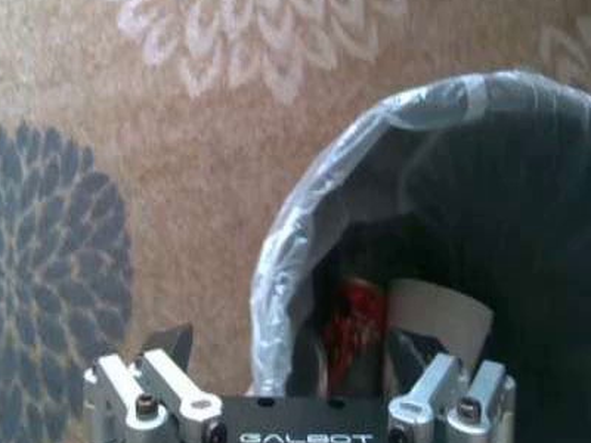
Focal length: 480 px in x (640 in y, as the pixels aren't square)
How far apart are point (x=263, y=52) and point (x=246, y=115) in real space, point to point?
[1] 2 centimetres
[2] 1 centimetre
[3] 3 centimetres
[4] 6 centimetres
4

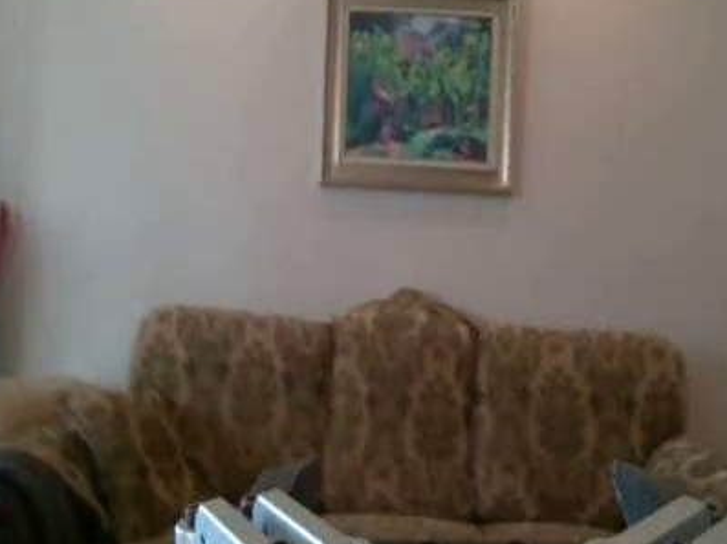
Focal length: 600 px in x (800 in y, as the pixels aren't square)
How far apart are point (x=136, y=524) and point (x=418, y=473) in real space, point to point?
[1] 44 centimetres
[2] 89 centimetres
2

